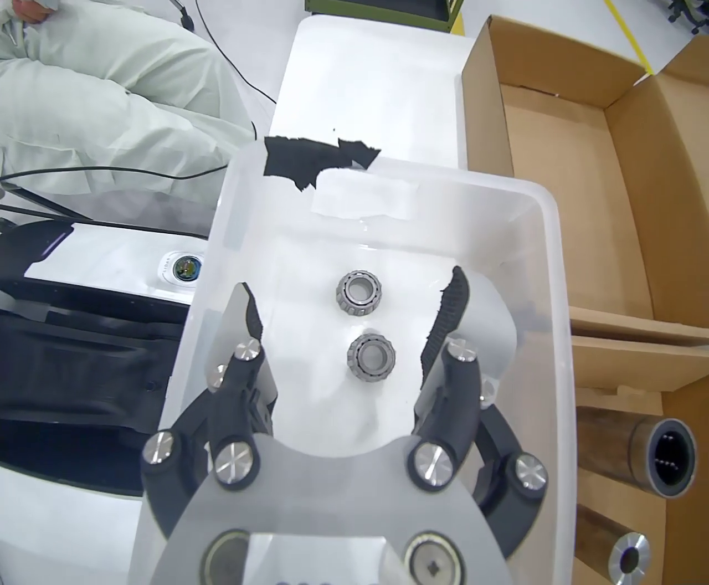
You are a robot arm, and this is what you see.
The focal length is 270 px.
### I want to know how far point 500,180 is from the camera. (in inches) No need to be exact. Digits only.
6

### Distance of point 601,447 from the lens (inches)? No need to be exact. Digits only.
7

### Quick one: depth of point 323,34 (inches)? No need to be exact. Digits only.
13

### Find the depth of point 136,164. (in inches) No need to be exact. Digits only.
17

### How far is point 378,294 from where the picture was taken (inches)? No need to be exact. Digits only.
9

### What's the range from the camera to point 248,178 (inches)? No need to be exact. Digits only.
6

